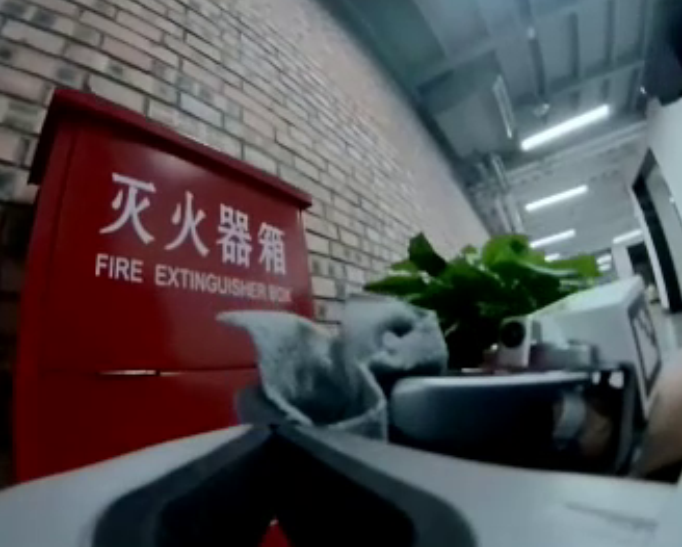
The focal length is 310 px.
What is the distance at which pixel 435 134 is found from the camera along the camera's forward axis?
10.998ft

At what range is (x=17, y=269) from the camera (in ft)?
0.829

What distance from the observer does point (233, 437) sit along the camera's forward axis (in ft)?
0.305

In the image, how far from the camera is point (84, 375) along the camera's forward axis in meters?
0.167

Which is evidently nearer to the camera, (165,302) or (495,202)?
(165,302)

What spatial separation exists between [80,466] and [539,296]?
0.731 meters

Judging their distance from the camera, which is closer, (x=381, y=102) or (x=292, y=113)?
(x=292, y=113)

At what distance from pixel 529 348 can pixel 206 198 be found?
30.9cm

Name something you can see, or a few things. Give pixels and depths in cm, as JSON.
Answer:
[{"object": "red-brown brick wall", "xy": [206, 17], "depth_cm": 68.7}]

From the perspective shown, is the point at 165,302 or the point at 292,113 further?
the point at 292,113

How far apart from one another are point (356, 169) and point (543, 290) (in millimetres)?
825

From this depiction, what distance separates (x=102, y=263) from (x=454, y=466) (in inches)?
9.96

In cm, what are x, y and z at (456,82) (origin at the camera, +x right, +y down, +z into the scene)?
(118.0, -180.1, 278.7)

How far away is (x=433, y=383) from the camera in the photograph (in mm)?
121

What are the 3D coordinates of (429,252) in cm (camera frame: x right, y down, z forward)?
(19.0, -4.4, 68.8)

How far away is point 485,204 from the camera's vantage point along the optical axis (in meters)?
4.803

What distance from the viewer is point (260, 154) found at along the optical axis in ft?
2.391

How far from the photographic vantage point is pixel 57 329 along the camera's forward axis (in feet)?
0.516
